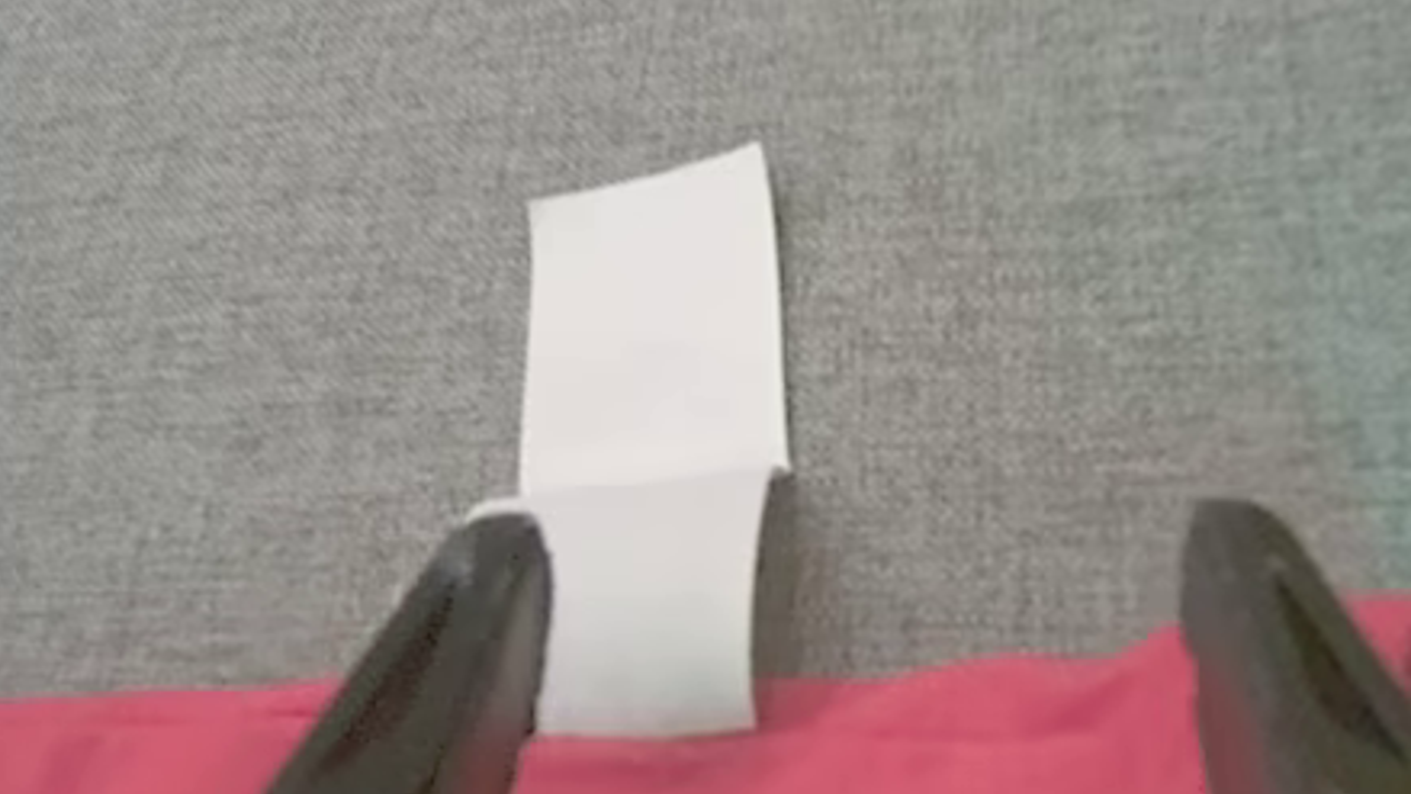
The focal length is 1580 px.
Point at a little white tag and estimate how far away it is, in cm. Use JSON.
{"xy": [654, 435], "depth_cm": 14.2}
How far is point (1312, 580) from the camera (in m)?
0.096
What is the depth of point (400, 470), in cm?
14.9
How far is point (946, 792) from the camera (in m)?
0.117
